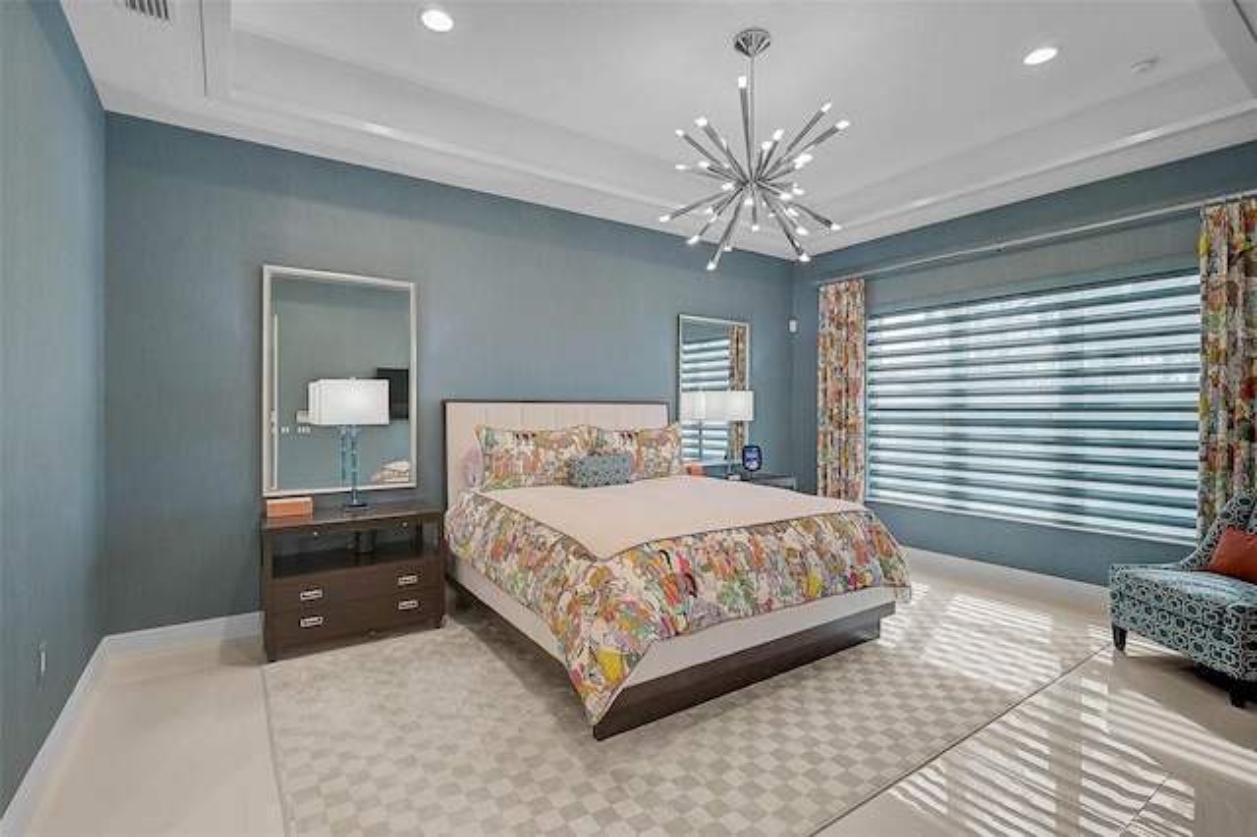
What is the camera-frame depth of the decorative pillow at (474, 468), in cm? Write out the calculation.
Edge pixels: (473, 445), (473, 487)
Physical size across the line of sight ≈ 29.3 cm
Size in the image = 487 − 445 = 42 px
Focal length ≈ 590 px
Distance = focal length × physical size ÷ size in the image = 590 × 29.3 ÷ 42 = 411.6 cm
